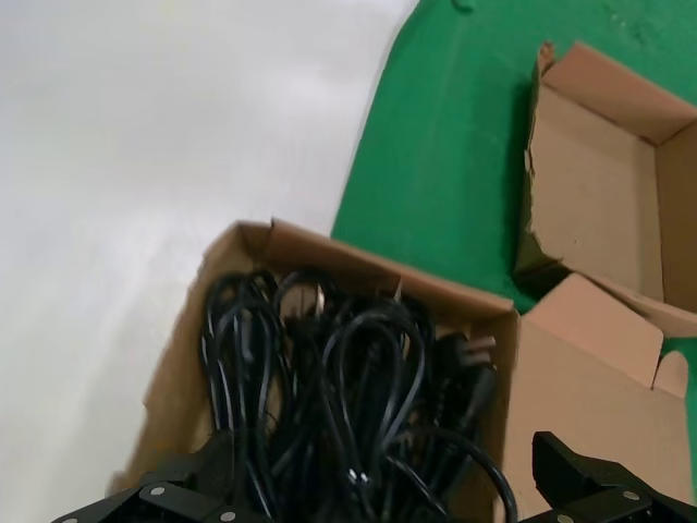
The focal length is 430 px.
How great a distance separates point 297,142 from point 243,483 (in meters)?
0.25

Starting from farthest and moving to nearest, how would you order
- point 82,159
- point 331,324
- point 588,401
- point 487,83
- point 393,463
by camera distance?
point 487,83, point 588,401, point 82,159, point 331,324, point 393,463

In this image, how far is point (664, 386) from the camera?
380 mm

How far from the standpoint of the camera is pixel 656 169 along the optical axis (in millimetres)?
484

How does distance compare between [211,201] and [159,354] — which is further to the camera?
[211,201]

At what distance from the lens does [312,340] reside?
26.4cm

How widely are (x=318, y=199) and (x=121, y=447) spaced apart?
21.5 centimetres

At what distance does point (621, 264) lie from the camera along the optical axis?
42.2 centimetres

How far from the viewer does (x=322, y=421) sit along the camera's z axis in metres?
0.26

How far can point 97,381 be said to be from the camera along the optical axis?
258 mm

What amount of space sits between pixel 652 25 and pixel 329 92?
0.51 m

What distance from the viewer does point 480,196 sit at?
39.1cm

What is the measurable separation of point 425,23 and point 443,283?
288mm

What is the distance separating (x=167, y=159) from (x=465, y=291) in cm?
23.6

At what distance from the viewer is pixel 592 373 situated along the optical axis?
1.087ft

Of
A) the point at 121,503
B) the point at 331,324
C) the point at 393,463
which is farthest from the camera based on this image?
the point at 331,324

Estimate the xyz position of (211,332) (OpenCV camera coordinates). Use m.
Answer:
(-0.083, 0.041, 0.253)

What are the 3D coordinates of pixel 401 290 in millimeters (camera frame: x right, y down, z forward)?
(34, 18, 292)

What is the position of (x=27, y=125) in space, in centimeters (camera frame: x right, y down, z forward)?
(-22.3, -9.5, 29.1)

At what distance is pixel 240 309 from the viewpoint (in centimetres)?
26.1

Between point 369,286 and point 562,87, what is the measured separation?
0.34 meters

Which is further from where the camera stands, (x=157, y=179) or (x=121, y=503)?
(x=157, y=179)

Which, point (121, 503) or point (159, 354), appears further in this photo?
point (159, 354)
